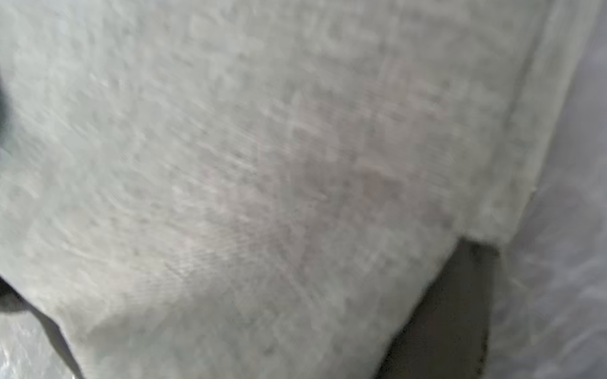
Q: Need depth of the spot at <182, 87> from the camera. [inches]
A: Maybe 3.6 in.
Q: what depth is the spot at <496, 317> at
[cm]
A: 8.1 cm.
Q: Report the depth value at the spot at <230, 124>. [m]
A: Depth: 0.086 m.
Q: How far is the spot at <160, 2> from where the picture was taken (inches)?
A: I'd estimate 3.7 in.
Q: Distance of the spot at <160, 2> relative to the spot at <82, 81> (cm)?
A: About 3.1 cm.
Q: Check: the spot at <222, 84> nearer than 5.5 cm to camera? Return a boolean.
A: false
